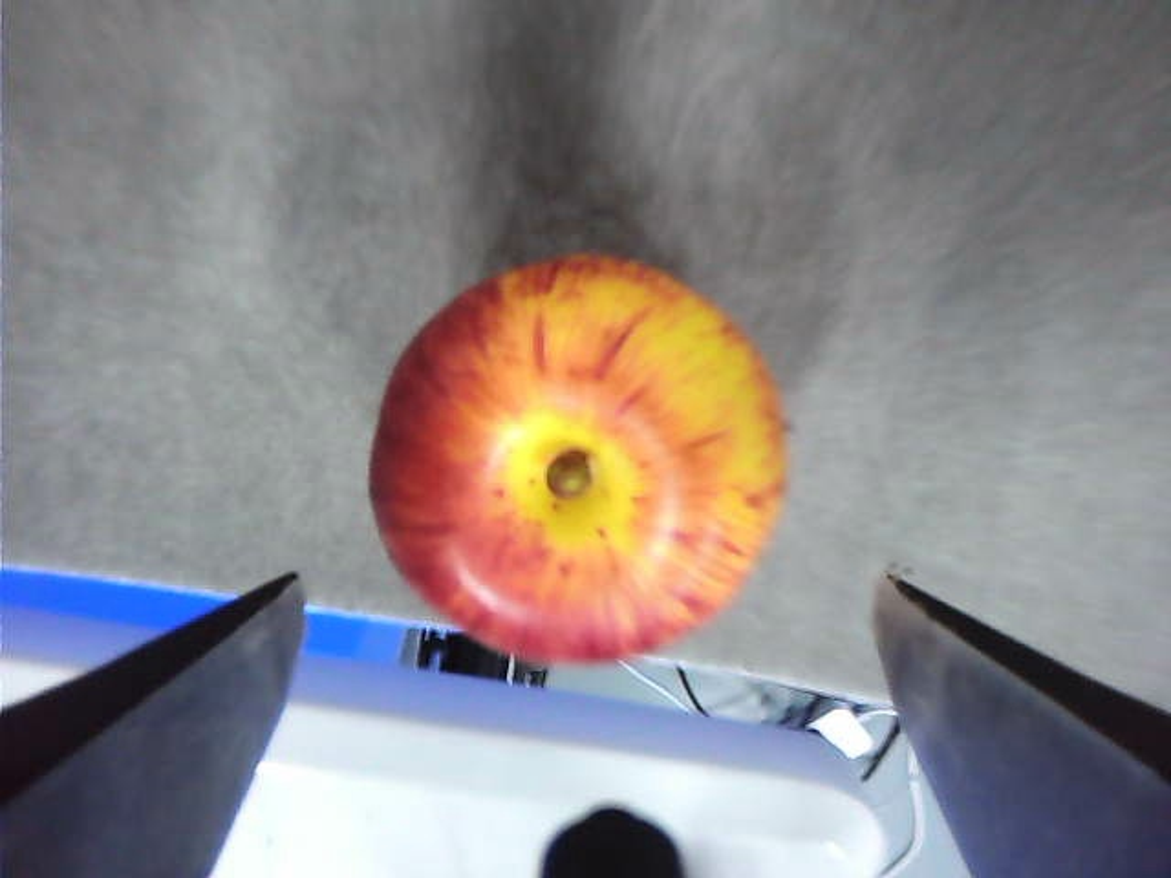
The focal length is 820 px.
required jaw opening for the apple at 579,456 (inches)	2.7
